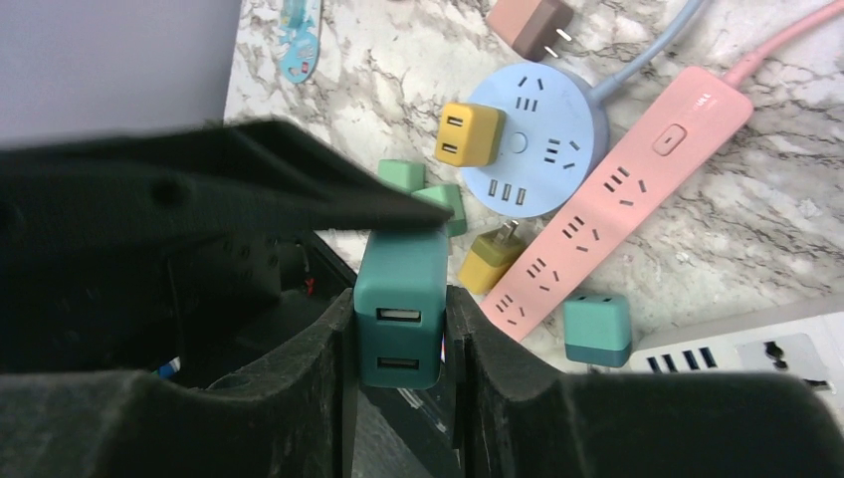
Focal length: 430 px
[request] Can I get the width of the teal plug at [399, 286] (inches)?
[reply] 1.0 in
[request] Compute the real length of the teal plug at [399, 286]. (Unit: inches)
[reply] 1.8 in
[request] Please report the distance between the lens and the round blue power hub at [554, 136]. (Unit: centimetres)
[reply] 29.0 cm
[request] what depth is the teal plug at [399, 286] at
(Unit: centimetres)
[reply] 11.8 cm
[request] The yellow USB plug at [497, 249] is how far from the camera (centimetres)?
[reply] 32.8 cm
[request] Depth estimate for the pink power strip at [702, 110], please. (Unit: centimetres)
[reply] 23.6 cm
